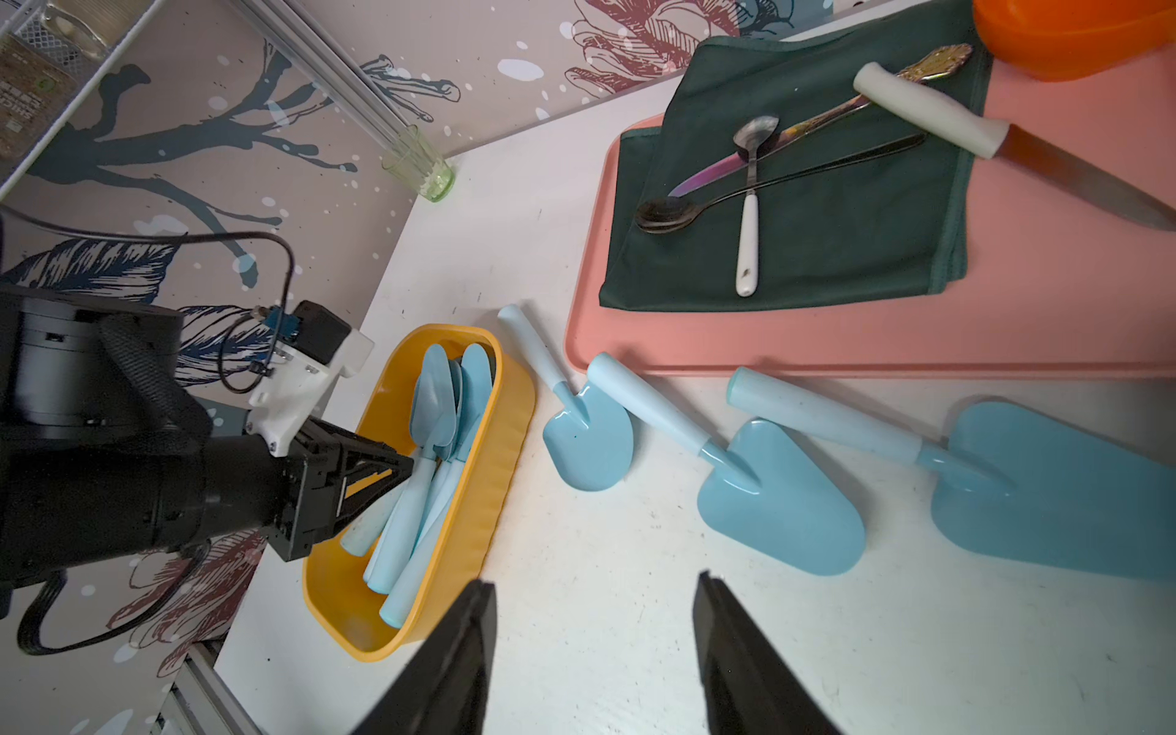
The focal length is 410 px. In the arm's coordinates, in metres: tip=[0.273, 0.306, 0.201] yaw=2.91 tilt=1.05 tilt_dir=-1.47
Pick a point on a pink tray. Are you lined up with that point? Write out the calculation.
Pink tray: pixel (1050, 318)
Where the gripper would land if it went straight down: (749, 603)
Gap right in the picture ≈ 0.178 m
Gap up in the picture ≈ 0.127 m
Picture right, in the arm's axes = (cos(yaw), sin(yaw)) = (cos(2.91), sin(2.91)) = (-0.973, 0.230)
Picture up, in the arm's axes = (-sin(yaw), cos(yaw)) = (-0.230, -0.973)
Move = gap right * picture right + gap up * picture up = 0.178 * (-0.973, 0.230) + 0.127 * (-0.230, -0.973) = (-0.202, -0.083) m
Goal = tip + move = (0.273, 0.306) + (-0.202, -0.083) = (0.071, 0.223) m
Distance to move = sqrt((-0.202)^2 + (-0.083)^2) = 0.218 m
Lined up (within 0.02 m)? 0.218 >= 0.02, so no
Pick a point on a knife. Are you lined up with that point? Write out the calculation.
Knife: pixel (922, 119)
Where the gripper would land if it went straight down: (749, 603)
Gap right in the picture ≈ 0.162 m
Gap up in the picture ≈ 0.270 m
Picture right, in the arm's axes = (cos(yaw), sin(yaw)) = (cos(2.91), sin(2.91)) = (-0.973, 0.230)
Picture up, in the arm's axes = (-sin(yaw), cos(yaw)) = (-0.230, -0.973)
Move = gap right * picture right + gap up * picture up = 0.162 * (-0.973, 0.230) + 0.270 * (-0.230, -0.973) = (-0.220, -0.225) m
Goal = tip + move = (0.273, 0.306) + (-0.220, -0.225) = (0.053, 0.081) m
Distance to move = sqrt((-0.220)^2 + (-0.225)^2) = 0.315 m
Lined up (within 0.02 m)? 0.315 >= 0.02, so no
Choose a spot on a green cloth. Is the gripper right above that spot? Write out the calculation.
Green cloth: pixel (827, 243)
Where the gripper would land if it went straight down: (749, 603)
Gap right in the picture ≈ 0.090 m
Gap up in the picture ≈ 0.209 m
Picture right, in the arm's axes = (cos(yaw), sin(yaw)) = (cos(2.91), sin(2.91)) = (-0.973, 0.230)
Picture up, in the arm's axes = (-sin(yaw), cos(yaw)) = (-0.230, -0.973)
Move = gap right * picture right + gap up * picture up = 0.090 * (-0.973, 0.230) + 0.209 * (-0.230, -0.973) = (-0.136, -0.183) m
Goal = tip + move = (0.273, 0.306) + (-0.136, -0.183) = (0.137, 0.123) m
Distance to move = sqrt((-0.136)^2 + (-0.183)^2) = 0.228 m
Lined up (within 0.02 m)? 0.228 >= 0.02, so no
